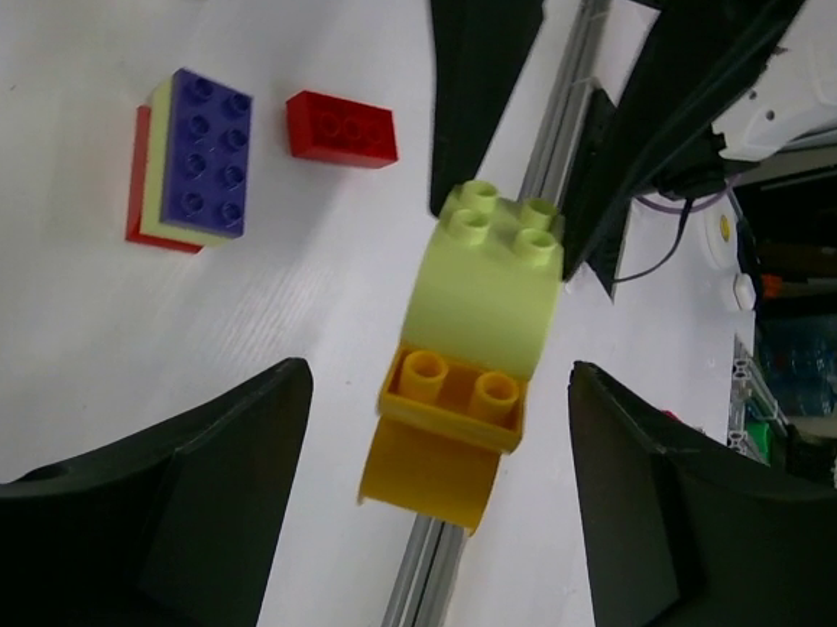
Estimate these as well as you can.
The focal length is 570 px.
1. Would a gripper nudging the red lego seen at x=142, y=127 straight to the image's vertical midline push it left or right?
right
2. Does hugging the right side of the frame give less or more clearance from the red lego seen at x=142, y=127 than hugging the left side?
more
